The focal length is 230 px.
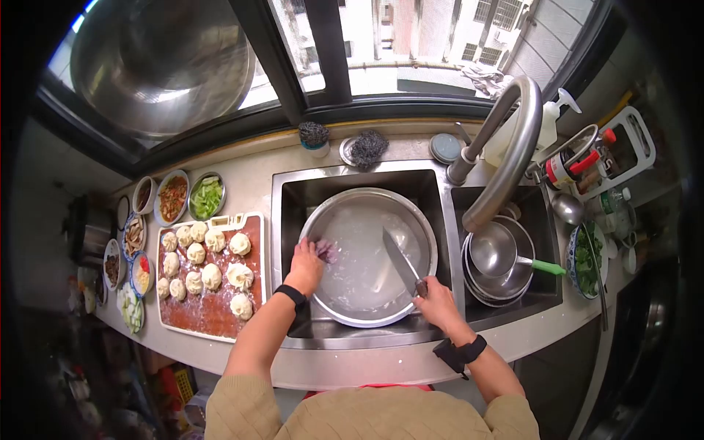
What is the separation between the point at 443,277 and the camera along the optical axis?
1.546 feet

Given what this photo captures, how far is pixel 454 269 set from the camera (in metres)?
0.437

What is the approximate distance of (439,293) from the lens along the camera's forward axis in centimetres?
38.1

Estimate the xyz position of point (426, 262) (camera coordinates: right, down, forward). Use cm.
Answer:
(18.7, 8.7, 54.2)

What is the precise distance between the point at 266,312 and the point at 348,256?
0.323m

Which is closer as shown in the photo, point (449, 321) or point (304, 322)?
point (449, 321)

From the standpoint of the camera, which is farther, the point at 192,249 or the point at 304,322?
the point at 304,322

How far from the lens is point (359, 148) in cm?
47.3

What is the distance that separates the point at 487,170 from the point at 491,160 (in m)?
0.030

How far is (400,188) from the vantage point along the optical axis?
2.024ft

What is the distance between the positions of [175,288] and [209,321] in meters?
0.125

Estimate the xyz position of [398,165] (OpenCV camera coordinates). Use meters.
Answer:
(0.114, -0.151, 0.528)

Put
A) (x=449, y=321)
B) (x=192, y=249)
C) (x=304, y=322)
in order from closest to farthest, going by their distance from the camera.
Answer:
(x=449, y=321) → (x=192, y=249) → (x=304, y=322)

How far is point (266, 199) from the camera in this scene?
508 mm

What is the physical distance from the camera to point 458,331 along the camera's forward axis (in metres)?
0.323

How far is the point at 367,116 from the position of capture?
469mm

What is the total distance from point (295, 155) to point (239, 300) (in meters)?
0.360

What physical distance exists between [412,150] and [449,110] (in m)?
0.136

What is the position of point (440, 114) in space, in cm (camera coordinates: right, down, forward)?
(20.6, -26.4, 44.9)

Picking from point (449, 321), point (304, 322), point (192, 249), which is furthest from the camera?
point (304, 322)

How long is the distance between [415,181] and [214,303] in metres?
0.607

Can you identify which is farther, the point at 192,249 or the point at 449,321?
the point at 192,249

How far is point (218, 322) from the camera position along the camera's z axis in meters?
0.428
